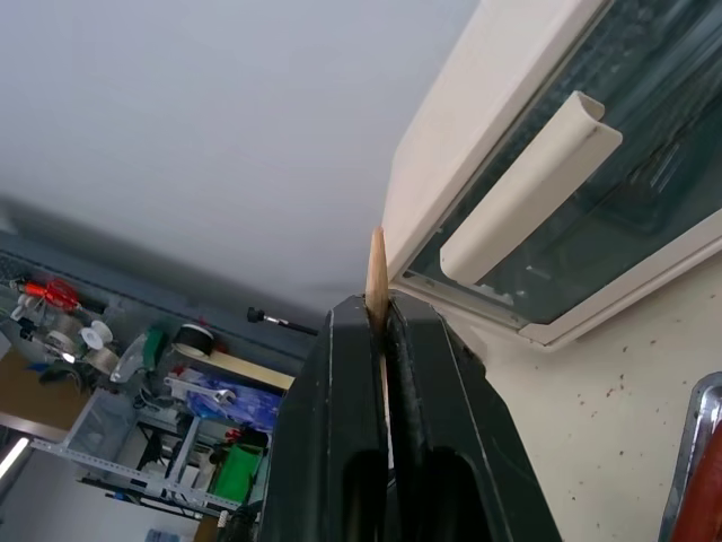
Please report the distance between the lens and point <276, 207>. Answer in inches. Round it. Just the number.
34
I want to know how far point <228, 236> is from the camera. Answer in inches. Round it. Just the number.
36
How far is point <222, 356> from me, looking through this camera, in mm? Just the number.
1047
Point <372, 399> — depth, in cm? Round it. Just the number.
6
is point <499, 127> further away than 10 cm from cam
Yes.
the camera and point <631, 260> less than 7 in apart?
No.
